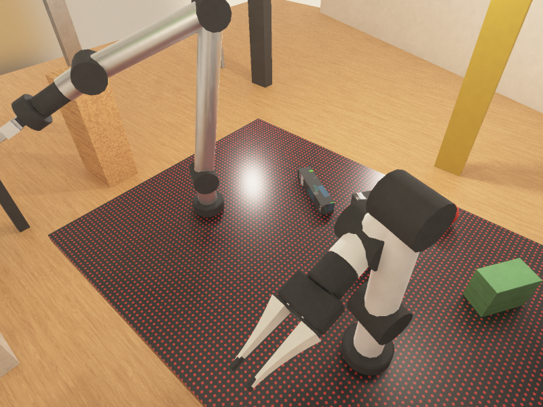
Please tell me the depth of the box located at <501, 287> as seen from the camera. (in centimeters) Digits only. 82.5
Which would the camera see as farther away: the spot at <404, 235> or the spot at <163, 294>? spot at <163, 294>
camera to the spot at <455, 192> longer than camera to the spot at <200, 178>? Yes.
